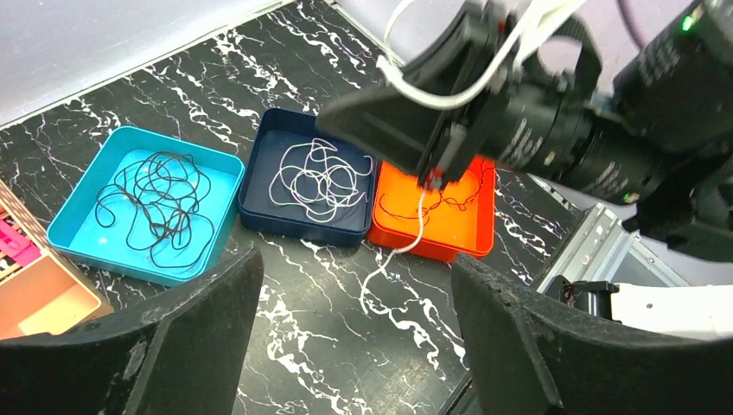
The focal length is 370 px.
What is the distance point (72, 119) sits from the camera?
0.557 metres

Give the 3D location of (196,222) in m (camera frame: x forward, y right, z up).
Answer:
(0.523, -0.229, -0.016)

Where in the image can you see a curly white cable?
(321, 181)

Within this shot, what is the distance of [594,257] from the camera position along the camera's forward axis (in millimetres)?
647

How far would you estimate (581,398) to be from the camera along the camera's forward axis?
0.062m

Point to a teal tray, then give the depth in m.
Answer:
[220, 177], 0.561 m

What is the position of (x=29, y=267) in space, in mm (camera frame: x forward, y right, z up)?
(382, -341, -58)

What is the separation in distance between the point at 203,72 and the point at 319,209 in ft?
1.070

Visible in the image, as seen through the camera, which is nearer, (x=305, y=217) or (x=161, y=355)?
(x=161, y=355)

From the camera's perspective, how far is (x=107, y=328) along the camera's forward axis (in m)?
0.069

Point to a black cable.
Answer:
[159,208]

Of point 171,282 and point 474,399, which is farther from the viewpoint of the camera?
point 474,399

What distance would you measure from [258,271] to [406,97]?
0.446ft

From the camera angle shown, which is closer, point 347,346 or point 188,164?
point 347,346

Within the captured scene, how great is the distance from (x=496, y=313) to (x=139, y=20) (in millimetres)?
706

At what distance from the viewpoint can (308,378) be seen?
47.1cm

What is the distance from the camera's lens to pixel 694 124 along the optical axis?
17.2cm

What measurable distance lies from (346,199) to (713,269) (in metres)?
0.634

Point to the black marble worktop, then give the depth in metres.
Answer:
(303,298), 0.513 metres

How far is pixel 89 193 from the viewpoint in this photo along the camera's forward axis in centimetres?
48.5

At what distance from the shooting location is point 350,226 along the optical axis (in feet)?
1.871

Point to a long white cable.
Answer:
(421,220)

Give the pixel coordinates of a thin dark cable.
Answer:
(462, 206)
